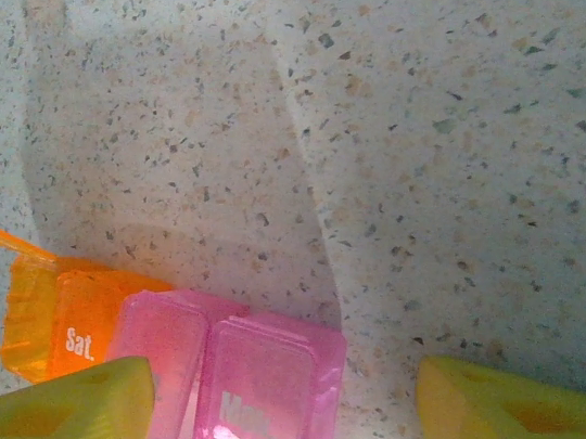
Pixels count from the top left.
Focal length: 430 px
Want the orange box at (65, 330) closer to the image centre? Push it from which side, left or right?
=> Left
Between the orange box at (65, 330) and the image centre, which has the larger pixel x-coordinate, the object or the centre?
=> The centre
